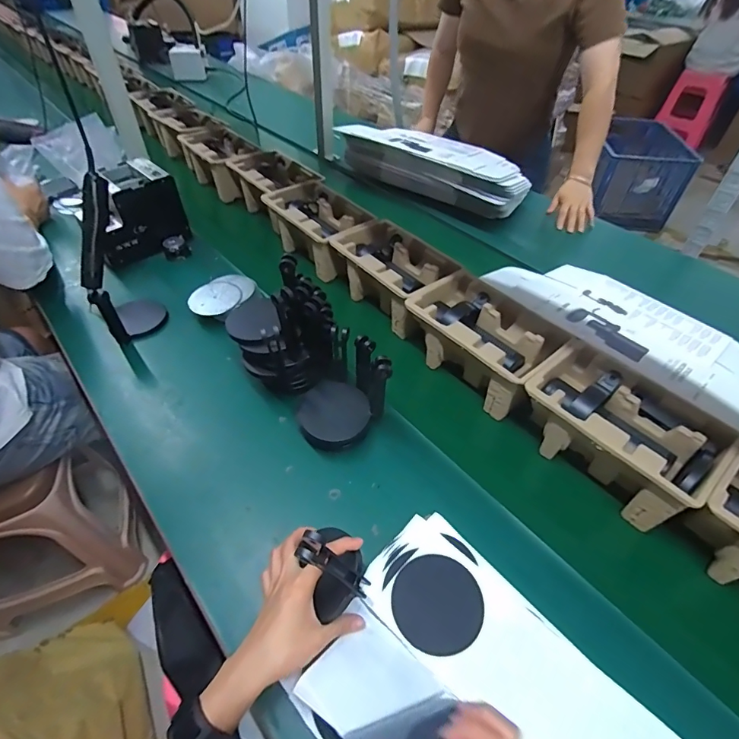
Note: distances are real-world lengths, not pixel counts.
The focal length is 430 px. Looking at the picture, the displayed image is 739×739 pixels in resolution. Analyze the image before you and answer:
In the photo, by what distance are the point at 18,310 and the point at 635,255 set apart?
5.729ft

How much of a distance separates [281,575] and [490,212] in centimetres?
97.1

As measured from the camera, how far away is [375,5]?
82.02 inches

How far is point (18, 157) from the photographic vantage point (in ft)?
3.257

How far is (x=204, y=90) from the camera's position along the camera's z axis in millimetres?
1977

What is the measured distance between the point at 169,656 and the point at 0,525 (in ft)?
1.670

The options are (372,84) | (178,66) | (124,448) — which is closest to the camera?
(124,448)

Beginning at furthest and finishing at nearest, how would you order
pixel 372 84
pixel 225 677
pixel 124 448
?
pixel 372 84 → pixel 124 448 → pixel 225 677

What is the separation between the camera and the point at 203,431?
2.070 ft

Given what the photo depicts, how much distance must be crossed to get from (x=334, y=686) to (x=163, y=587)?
0.414m

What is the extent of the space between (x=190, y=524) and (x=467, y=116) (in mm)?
1350

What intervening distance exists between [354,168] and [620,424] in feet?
3.441

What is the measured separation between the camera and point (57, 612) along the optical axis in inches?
42.04

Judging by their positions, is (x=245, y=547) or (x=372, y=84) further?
(x=372, y=84)

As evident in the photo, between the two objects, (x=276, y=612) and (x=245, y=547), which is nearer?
(x=276, y=612)

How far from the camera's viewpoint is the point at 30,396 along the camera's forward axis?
819 mm

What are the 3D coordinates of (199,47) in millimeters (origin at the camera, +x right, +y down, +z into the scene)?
(-760, -1441, 1915)

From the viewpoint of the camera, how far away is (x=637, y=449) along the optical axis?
1.647 feet

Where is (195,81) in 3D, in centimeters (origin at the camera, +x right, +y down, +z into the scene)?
(-79.6, -131.2, 195.2)

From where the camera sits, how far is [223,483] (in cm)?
57.4

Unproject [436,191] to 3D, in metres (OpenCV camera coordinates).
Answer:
(0.178, -0.476, 1.148)

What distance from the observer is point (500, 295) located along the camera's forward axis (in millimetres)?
691

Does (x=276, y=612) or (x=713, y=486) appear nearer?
(x=276, y=612)
